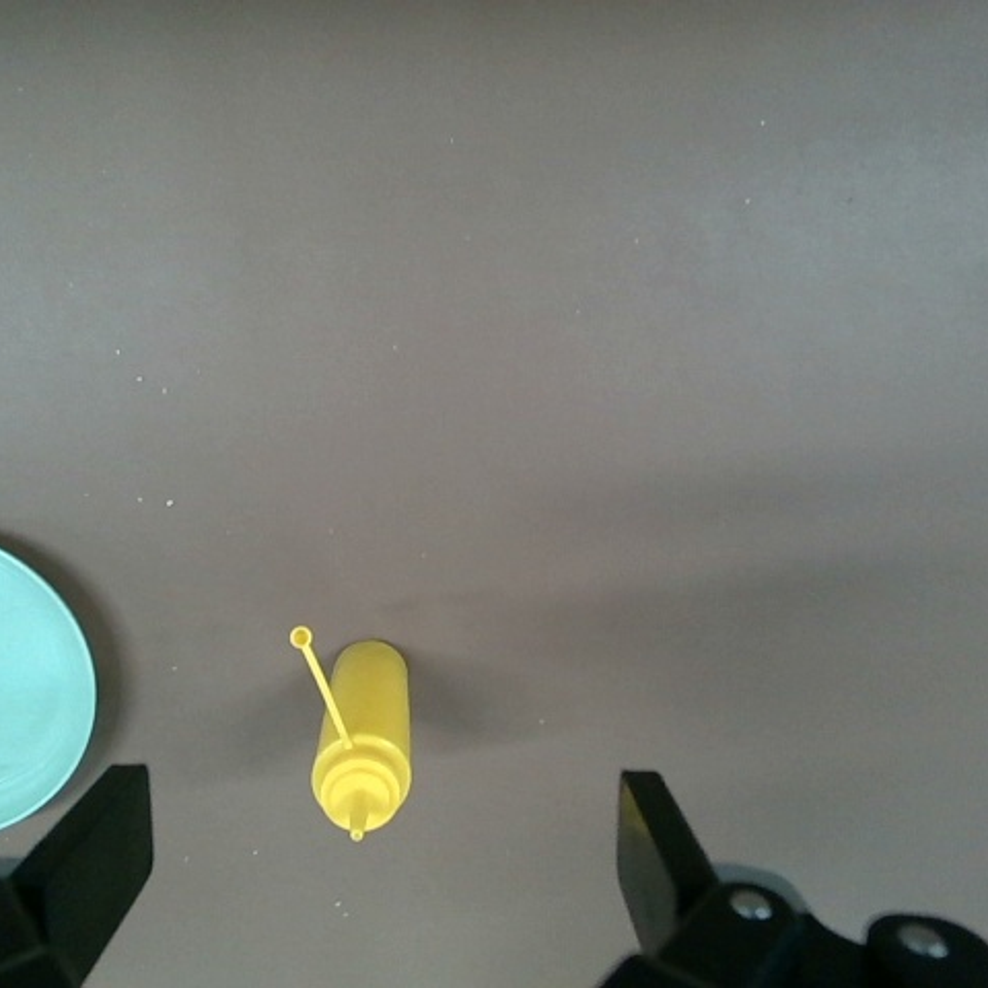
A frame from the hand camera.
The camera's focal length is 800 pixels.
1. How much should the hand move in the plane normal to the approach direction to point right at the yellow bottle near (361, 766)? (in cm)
In the gripper frame, pointing the fingers straight at the yellow bottle near (361, 766) calls for a shift of 2.7cm left and 8.9cm down.
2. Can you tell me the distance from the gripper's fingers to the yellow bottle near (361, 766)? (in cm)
The separation between the fingertips and the yellow bottle near (361, 766) measures 21.9cm.
